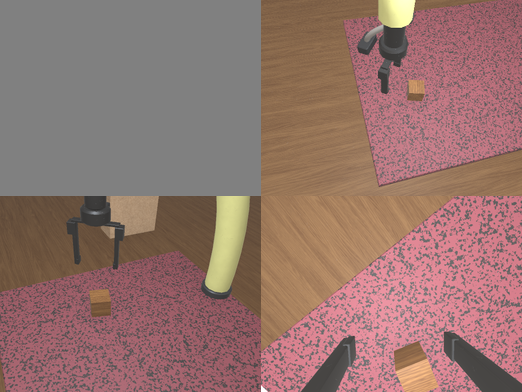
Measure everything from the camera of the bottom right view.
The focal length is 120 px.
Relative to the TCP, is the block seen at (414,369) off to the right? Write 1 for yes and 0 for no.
1
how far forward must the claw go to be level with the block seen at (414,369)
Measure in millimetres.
41 millimetres.
